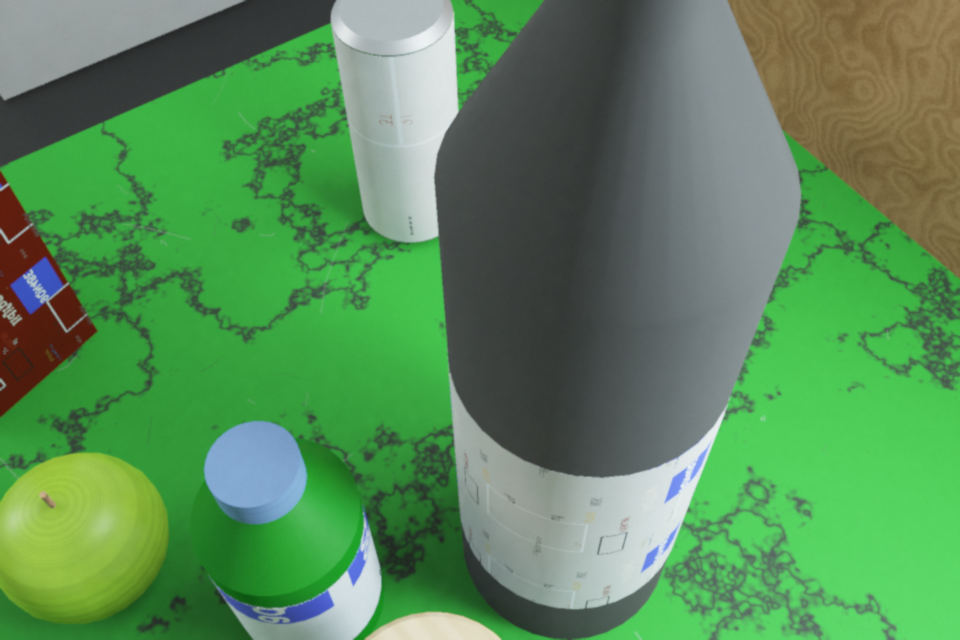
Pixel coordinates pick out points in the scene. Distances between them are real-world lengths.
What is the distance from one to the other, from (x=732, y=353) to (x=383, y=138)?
25.4cm

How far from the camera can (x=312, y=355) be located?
488mm

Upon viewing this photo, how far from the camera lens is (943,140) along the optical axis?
47.4 cm

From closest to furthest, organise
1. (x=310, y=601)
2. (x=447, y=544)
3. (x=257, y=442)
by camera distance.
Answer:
1. (x=257, y=442)
2. (x=310, y=601)
3. (x=447, y=544)

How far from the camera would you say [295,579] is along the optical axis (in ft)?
1.081

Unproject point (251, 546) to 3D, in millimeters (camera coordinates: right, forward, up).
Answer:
(-74, 323, -73)

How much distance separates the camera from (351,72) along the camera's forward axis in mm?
434

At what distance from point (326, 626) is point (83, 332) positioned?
212 mm

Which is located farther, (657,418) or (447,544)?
(447,544)

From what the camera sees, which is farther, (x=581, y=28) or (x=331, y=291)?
(x=331, y=291)

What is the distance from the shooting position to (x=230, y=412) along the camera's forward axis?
471 mm

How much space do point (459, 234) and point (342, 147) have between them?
1.164ft

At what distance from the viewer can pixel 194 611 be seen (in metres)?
0.418

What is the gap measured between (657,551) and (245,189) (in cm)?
31.5

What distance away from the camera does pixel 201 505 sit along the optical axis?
33.8 centimetres

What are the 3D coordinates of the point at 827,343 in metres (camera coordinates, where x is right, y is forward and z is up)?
(0.170, 0.487, -0.012)

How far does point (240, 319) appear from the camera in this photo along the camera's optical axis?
0.501 metres
